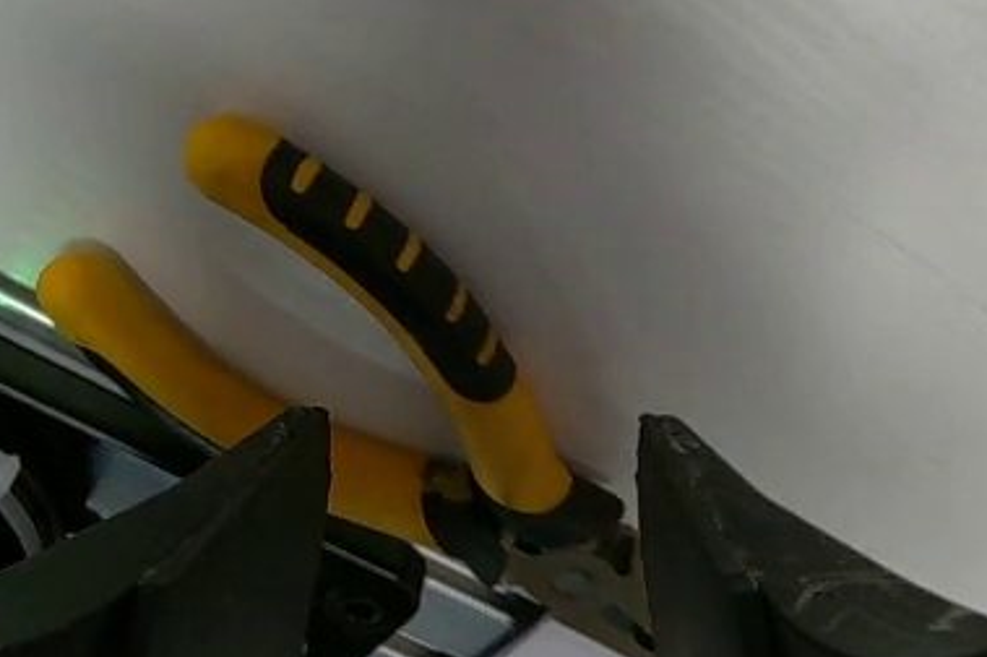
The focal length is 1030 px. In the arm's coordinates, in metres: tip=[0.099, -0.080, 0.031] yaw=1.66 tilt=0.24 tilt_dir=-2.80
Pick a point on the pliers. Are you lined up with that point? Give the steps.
Pliers: at (399, 290)
Spot straight below the gripper: (485, 375)
Offset right in the image ≈ -0.013 m
Offset up in the image ≈ 0.015 m
Image right, in the arm's axes = (cos(yaw), sin(yaw)) = (cos(1.66), sin(1.66)) = (-0.089, 0.996)
Image up, in the arm's axes = (-sin(yaw), cos(yaw)) = (-0.996, -0.089)
Move = offset right · image right + offset up · image up = -0.013 · (-0.089, 0.996) + 0.015 · (-0.996, -0.089) = (-0.014, -0.014) m
New position = tip + move = (0.099, -0.080) + (-0.014, -0.014) = (0.085, -0.094) m
Distance to move = √((-0.014)² + (-0.014)²) = 0.01980 m
Lined up (within 0.02 m)? 0.01980 < 0.02, so yes
